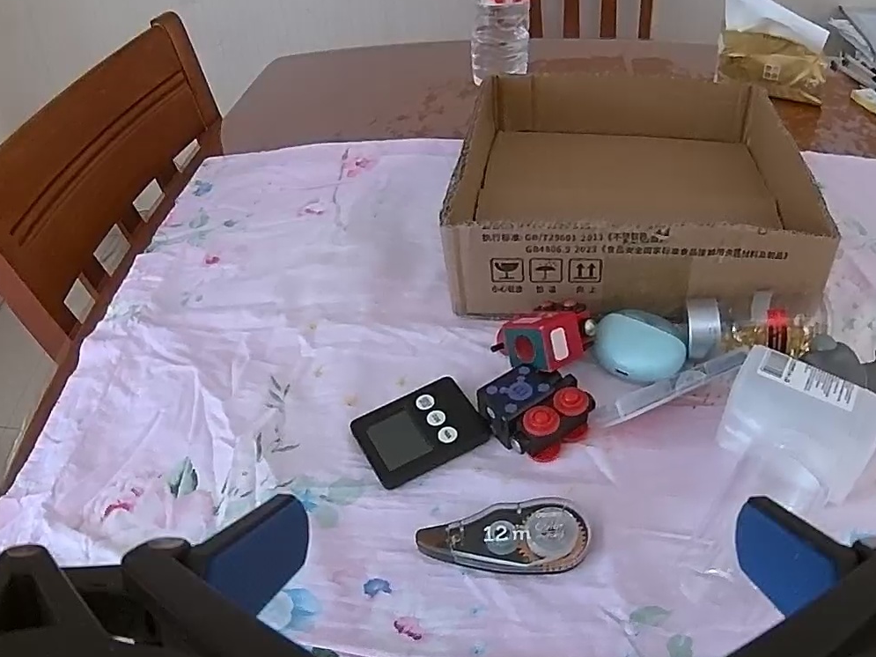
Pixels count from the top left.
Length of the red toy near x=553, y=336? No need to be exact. approximately 55 mm
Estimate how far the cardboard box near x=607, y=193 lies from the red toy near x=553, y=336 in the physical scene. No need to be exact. approximately 200 mm
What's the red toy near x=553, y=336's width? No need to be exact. approximately 35 mm
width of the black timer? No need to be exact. approximately 67 mm
